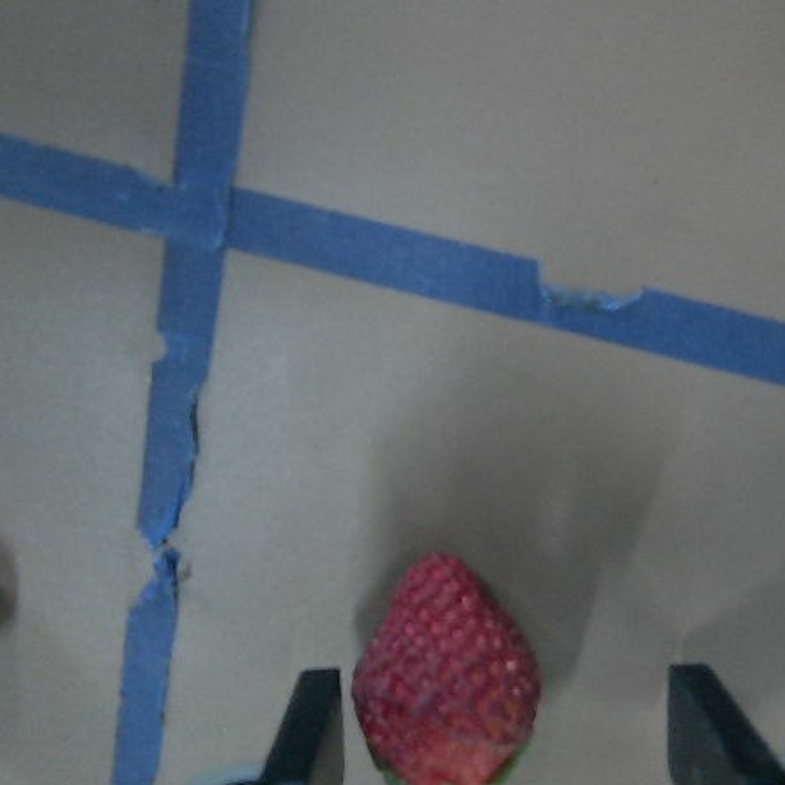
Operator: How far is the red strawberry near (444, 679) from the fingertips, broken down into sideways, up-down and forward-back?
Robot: left: 0.4 inches, up: 0.8 inches and back: 1.2 inches
